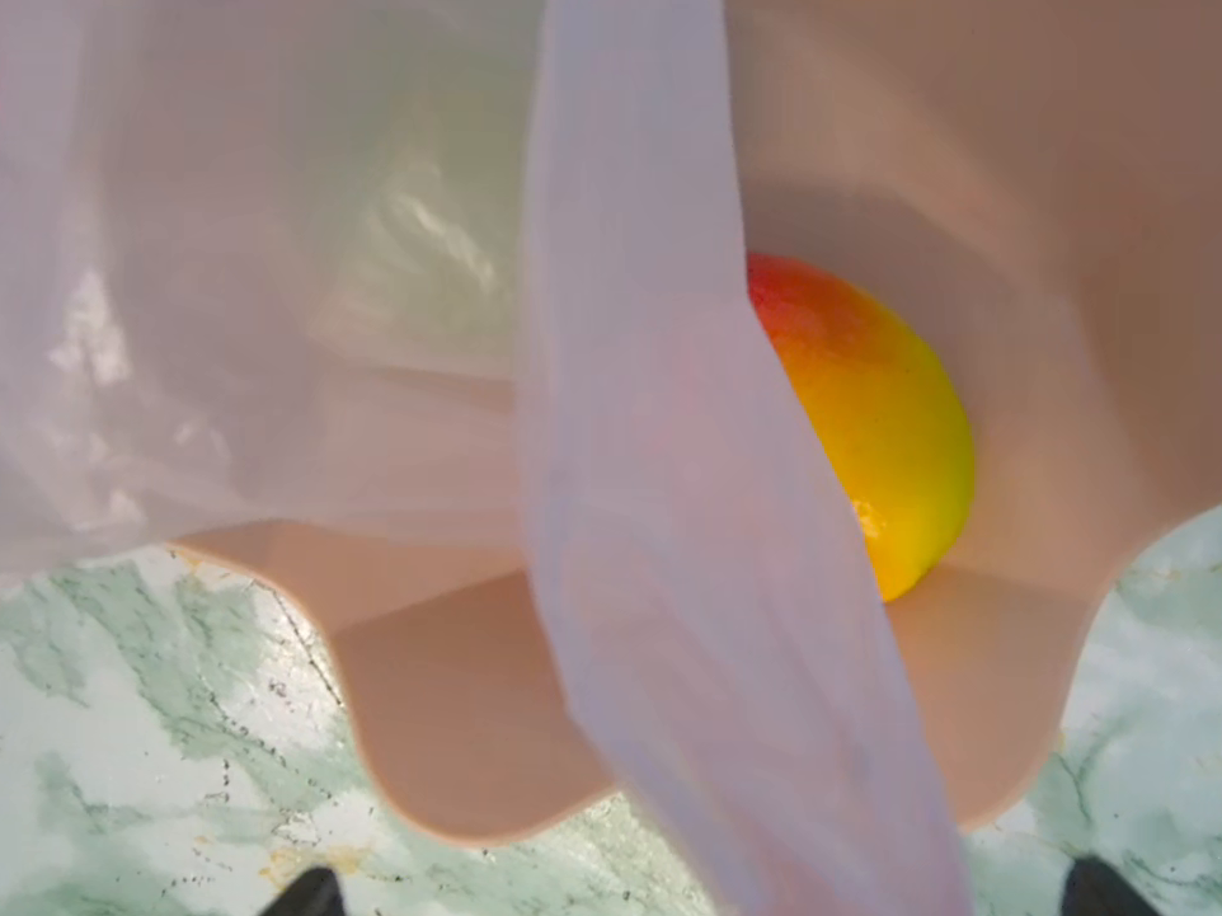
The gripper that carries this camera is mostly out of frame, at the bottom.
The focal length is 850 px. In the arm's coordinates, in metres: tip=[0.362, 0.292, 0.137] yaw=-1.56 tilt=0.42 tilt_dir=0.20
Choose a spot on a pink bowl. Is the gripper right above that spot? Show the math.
Pink bowl: at (1194, 145)
Going straight down, the gripper lands at: (729, 606)
Offset right in the picture ≈ 0.087 m
Offset up in the picture ≈ 0.095 m
Picture right, in the arm's axes = (cos(yaw), sin(yaw)) = (cos(-1.56), sin(-1.56)) = (0.011, -1.000)
Picture up, in the arm's axes = (-sin(yaw), cos(yaw)) = (1.000, 0.011)
Move = offset right × picture right + offset up × picture up = 0.087 × (0.011, -1.000) + 0.095 × (1.000, 0.011) = (0.096, -0.086) m
Target = tip + move = (0.362, 0.292) + (0.096, -0.086) = (0.458, 0.206) m
Distance to move = √(0.096² + (-0.086)²) = 0.129 m
Lined up (within 0.02 m)? 0.129 ≥ 0.02, so no
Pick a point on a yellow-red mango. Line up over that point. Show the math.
Yellow-red mango: at (877, 422)
Going straight down, the gripper lands at: (729, 606)
Offset right in the picture ≈ 0.029 m
Offset up in the picture ≈ 0.048 m
Picture right, in the arm's axes = (cos(yaw), sin(yaw)) = (cos(-1.56), sin(-1.56)) = (0.011, -1.000)
Picture up, in the arm's axes = (-sin(yaw), cos(yaw)) = (1.000, 0.011)
Move = offset right × picture right + offset up × picture up = 0.029 × (0.011, -1.000) + 0.048 × (1.000, 0.011) = (0.048, -0.028) m
Target = tip + move = (0.362, 0.292) + (0.048, -0.028) = (0.410, 0.264) m
Distance to move = √(0.048² + (-0.028)²) = 0.056 m
Lined up before the move (within 0.02 m)? 0.056 ≥ 0.02, so no
